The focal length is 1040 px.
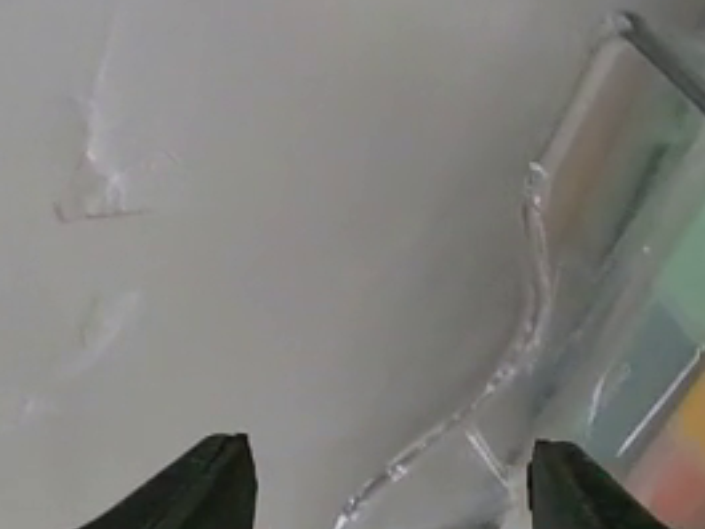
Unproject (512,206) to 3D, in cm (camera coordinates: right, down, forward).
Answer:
(3.9, -1.4, 25.5)

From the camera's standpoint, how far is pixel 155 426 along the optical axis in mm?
236

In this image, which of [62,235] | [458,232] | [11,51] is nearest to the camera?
[11,51]

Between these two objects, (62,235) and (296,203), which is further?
(296,203)

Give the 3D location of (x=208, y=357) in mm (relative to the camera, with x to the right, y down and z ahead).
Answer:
(-31, 21, 232)

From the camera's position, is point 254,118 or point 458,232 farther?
point 458,232

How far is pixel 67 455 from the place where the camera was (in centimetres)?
22.6

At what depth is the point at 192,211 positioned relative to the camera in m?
0.202

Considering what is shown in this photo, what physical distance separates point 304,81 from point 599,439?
0.108m

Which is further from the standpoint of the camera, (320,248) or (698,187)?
(320,248)

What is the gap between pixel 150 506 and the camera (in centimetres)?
11.3

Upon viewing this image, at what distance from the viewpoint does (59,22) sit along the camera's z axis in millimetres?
163

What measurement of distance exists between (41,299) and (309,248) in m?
0.058

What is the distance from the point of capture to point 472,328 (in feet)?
0.917

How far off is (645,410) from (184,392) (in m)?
0.102

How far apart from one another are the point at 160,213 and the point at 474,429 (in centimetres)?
9.6

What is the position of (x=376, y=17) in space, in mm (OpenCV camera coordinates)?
(5, -45, 196)

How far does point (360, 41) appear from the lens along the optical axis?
19.7cm

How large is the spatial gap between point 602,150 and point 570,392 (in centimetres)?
7.6

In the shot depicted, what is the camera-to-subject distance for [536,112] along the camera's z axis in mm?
239

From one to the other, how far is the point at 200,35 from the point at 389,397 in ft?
0.431

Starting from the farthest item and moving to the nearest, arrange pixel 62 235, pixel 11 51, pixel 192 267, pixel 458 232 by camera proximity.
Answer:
pixel 458 232
pixel 192 267
pixel 62 235
pixel 11 51

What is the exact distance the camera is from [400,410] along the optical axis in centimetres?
28.9
